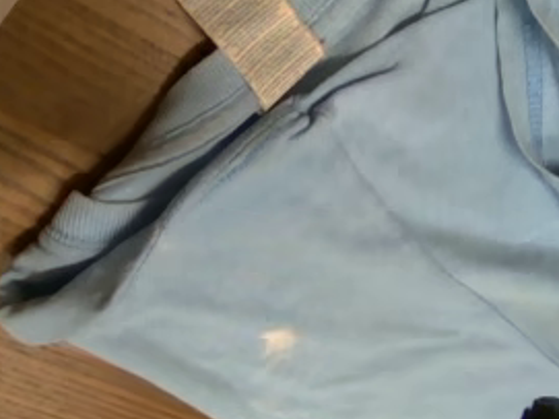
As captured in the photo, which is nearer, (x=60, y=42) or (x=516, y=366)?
(x=60, y=42)

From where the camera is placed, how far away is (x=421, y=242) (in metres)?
0.258

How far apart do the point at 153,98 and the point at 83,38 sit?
2.9 cm

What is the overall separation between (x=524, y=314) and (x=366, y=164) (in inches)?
4.12

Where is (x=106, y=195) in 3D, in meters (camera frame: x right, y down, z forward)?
(-0.054, -0.004, 0.202)

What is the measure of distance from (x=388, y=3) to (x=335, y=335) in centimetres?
12.6

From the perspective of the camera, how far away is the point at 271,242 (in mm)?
239

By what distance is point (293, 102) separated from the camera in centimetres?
21.5

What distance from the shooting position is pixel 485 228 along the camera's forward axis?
0.865 feet

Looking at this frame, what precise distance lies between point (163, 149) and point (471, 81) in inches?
4.28

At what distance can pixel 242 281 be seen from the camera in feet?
0.797

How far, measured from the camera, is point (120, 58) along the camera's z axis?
200 millimetres

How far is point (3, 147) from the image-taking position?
200mm

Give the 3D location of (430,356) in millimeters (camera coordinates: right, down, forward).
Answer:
(60, 60, 285)

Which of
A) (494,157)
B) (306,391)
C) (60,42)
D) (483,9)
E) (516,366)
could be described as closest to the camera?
(60,42)

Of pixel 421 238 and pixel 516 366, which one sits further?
pixel 516 366

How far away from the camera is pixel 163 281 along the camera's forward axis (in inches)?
9.14

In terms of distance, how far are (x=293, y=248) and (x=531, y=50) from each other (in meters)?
0.106

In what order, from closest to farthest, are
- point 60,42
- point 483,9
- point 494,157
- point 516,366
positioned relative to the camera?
point 60,42 < point 483,9 < point 494,157 < point 516,366

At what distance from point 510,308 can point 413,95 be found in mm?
106

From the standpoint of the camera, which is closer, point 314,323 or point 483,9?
point 483,9

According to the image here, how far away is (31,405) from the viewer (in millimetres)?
244

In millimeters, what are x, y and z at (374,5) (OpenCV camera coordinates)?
(30, -66, 218)
